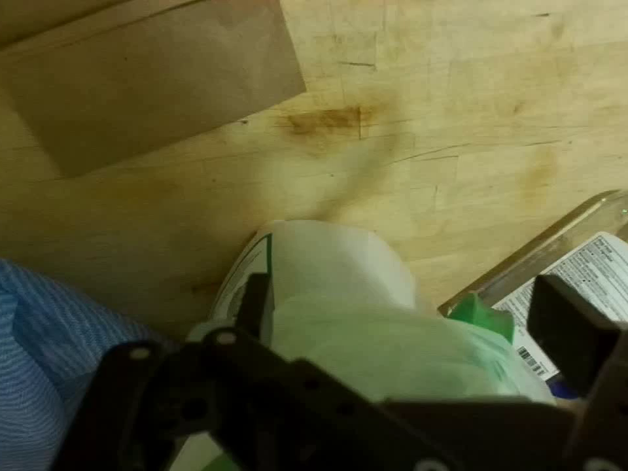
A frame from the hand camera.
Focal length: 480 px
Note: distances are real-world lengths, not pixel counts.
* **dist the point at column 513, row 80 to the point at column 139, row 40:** 0.24 meters
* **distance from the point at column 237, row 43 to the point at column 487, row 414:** 0.26 meters
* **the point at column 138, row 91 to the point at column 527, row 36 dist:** 0.25 meters
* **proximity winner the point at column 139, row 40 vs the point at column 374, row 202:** the point at column 139, row 40
